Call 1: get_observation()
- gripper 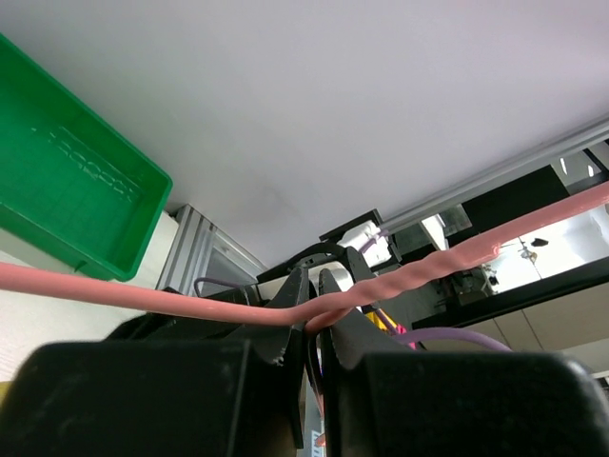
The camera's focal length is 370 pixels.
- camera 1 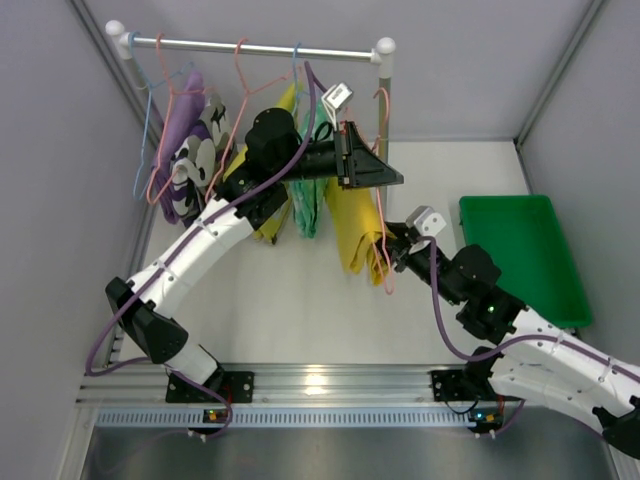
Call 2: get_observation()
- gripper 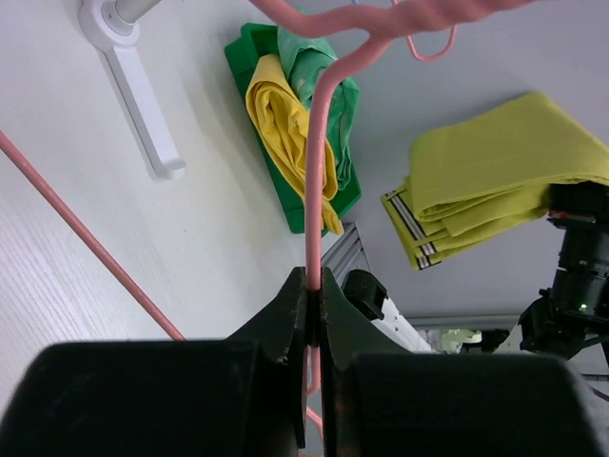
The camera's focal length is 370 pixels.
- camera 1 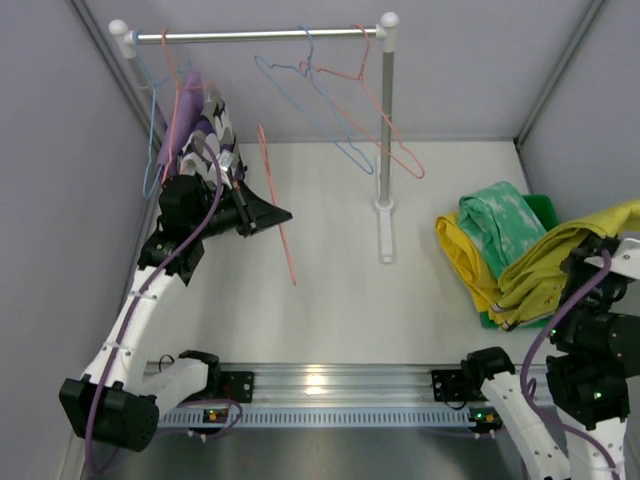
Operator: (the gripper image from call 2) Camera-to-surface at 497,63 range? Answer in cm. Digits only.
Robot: 68.0
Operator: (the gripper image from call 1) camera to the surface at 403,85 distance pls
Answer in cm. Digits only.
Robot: 61.7
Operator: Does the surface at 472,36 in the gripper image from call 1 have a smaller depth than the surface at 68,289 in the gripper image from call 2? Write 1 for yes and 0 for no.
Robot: 0
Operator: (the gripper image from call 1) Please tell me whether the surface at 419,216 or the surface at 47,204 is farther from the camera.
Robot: surface at 419,216
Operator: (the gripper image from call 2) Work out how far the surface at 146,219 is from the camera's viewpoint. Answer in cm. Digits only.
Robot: 44.0
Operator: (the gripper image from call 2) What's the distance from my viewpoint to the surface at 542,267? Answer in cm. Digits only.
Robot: 79.3
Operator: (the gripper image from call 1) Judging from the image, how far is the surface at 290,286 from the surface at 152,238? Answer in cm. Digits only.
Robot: 64.0
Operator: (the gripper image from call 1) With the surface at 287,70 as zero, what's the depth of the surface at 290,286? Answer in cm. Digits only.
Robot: -47.5
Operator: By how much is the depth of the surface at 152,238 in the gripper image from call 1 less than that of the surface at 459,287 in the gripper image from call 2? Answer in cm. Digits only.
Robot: 20.5
